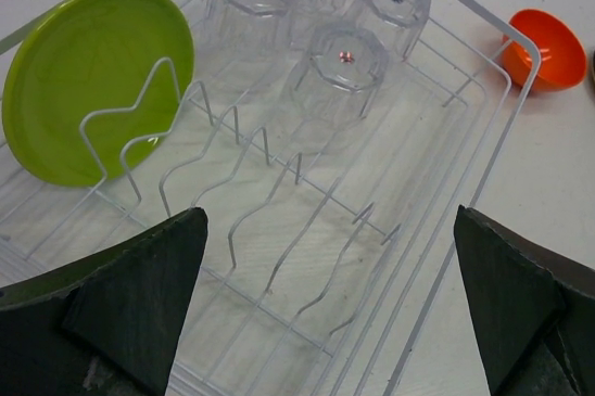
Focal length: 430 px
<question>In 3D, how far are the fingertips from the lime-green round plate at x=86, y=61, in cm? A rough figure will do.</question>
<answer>22 cm</answer>
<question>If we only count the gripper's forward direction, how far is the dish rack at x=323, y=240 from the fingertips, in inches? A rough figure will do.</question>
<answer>5 in</answer>
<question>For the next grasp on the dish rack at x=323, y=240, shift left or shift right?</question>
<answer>Left</answer>
